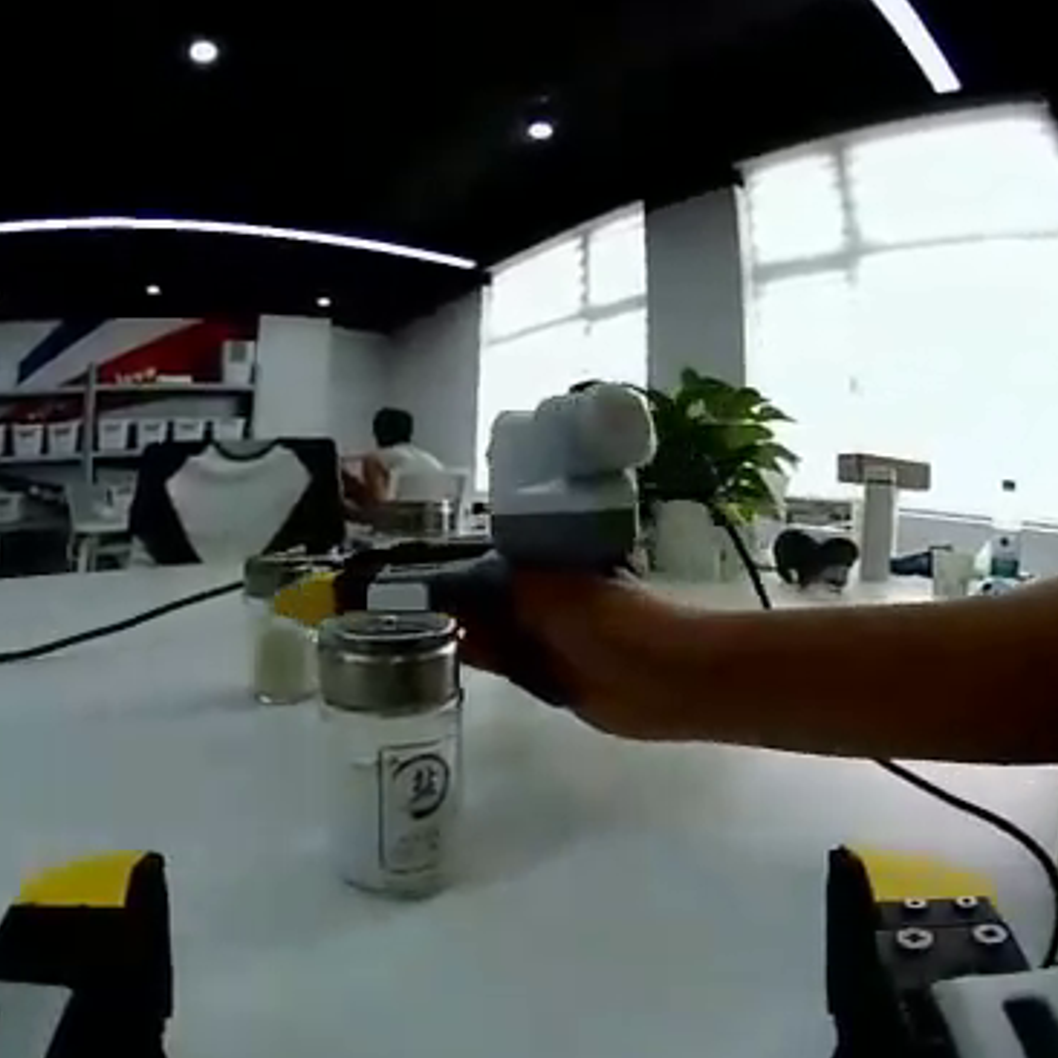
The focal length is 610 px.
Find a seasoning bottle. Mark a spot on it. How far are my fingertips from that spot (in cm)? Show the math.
Where the fingertips would meet: at (490, 826), depth ≈ 12.4 cm
Seasoning bottle: at (388, 666), depth ≈ 16.7 cm
Ahead = object depth - fingertip depth = 16.7 - 12.4 = 4.3 cm
Right of the fingertips ≈ -2.9 cm
Down from the fingertips ≈ -3.0 cm
Total distance = √(ahead² + right² + down²) = √(4.3² + (-2.9)² + (-3.0)²) = 6.0 cm
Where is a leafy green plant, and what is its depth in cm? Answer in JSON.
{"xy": [718, 443], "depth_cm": 94.4}
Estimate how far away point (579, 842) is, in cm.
21.6
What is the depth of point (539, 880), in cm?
19.2
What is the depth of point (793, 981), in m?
0.13
